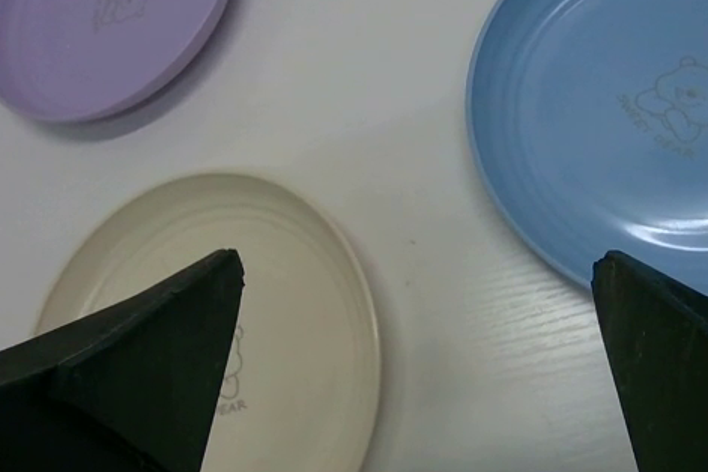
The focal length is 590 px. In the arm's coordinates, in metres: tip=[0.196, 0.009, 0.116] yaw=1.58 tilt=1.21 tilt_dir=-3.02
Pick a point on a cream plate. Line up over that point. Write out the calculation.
Cream plate: pixel (299, 391)
Where the gripper would land: (501, 317)
Error right in the picture ≈ -0.097 m
Error up in the picture ≈ -0.032 m
Picture right, in the arm's axes = (cos(yaw), sin(yaw)) = (cos(1.58), sin(1.58)) = (-0.009, 1.000)
Picture up, in the arm's axes = (-sin(yaw), cos(yaw)) = (-1.000, -0.009)
Move = error right × picture right + error up × picture up = -0.097 × (-0.009, 1.000) + (-0.032) × (-1.000, -0.009) = (0.033, -0.097) m
Target = tip + move = (0.196, 0.009) + (0.033, -0.097) = (0.229, -0.088) m
Distance to move = √(0.033² + (-0.097)²) = 0.102 m
Already lined up (within 0.02 m)? 0.102 ≥ 0.02, so no
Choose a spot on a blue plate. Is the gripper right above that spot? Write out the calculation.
Blue plate: pixel (683, 72)
Where the gripper would land: (501, 317)
Error right in the picture ≈ 0.092 m
Error up in the picture ≈ 0.108 m
Picture right, in the arm's axes = (cos(yaw), sin(yaw)) = (cos(1.58), sin(1.58)) = (-0.009, 1.000)
Picture up, in the arm's axes = (-sin(yaw), cos(yaw)) = (-1.000, -0.009)
Move = error right × picture right + error up × picture up = 0.092 × (-0.009, 1.000) + 0.108 × (-1.000, -0.009) = (-0.109, 0.091) m
Target = tip + move = (0.196, 0.009) + (-0.109, 0.091) = (0.087, 0.100) m
Distance to move = √((-0.109)² + 0.091²) = 0.142 m
Lined up (within 0.02 m)? 0.142 ≥ 0.02, so no
